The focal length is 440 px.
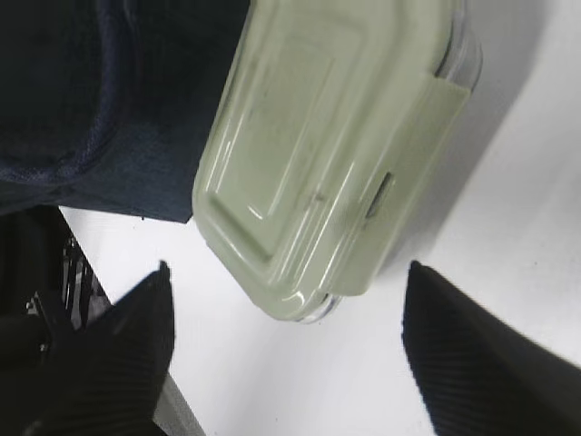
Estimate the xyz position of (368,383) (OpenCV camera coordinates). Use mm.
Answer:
(36, 88, 217)

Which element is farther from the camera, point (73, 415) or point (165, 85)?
point (165, 85)

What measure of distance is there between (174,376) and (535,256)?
0.29 metres

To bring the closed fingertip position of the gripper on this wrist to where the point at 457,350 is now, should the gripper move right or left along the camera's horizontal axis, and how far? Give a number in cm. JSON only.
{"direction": "right", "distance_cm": 3.3}

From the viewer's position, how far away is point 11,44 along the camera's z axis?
0.599 feet

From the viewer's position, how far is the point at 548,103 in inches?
6.33

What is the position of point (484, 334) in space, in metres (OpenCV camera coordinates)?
(0.036, 0.025, 0.084)

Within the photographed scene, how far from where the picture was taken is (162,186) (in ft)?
0.91

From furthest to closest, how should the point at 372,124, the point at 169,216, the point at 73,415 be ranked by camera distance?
the point at 169,216, the point at 372,124, the point at 73,415

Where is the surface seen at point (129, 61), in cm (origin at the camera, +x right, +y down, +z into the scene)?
(-6.1, -5.2, 16.8)

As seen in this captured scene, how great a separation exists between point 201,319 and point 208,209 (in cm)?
14.5

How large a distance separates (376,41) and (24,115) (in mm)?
154

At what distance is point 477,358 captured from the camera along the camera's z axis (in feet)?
0.26

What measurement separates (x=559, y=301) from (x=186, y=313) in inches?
10.26

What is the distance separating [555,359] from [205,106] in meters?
0.22

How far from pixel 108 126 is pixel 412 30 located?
4.45 inches

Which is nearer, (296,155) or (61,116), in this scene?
(296,155)

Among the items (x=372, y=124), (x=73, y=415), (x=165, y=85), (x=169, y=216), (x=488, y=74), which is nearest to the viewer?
(x=73, y=415)

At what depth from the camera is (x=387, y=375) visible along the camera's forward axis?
0.21 meters

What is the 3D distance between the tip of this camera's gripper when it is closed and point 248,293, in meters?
0.08

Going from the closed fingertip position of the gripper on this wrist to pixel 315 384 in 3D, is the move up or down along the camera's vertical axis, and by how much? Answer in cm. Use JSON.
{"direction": "down", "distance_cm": 7.4}

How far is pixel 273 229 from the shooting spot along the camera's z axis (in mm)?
178

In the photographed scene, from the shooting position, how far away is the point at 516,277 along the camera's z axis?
0.17 metres

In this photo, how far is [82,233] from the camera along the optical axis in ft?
1.70

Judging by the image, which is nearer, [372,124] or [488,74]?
[372,124]

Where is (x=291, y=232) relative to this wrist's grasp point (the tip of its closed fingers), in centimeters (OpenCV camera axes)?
(0.1, -1.3, 4.8)

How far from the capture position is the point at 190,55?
0.764 feet
